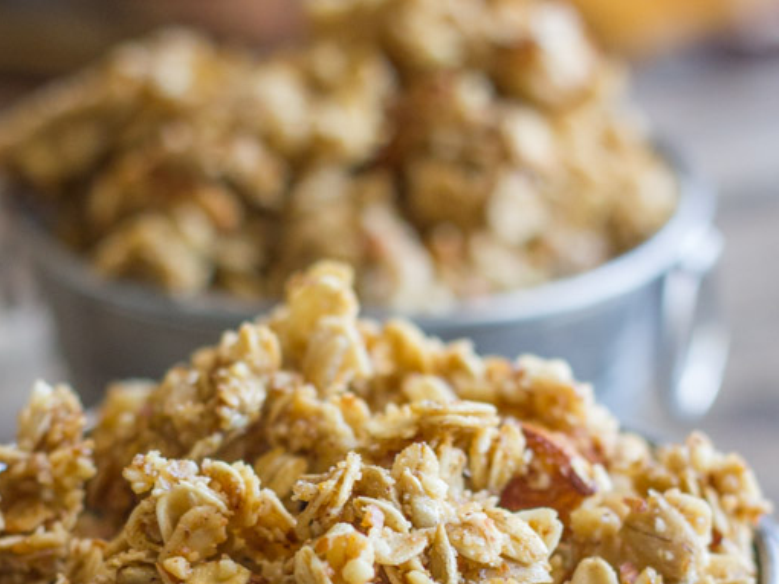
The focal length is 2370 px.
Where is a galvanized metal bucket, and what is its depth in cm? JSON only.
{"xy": [572, 320], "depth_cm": 36.7}
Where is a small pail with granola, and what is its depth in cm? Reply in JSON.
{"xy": [374, 184], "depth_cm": 38.1}
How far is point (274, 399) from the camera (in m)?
0.282
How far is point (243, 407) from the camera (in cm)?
27.9
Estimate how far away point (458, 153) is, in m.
0.378
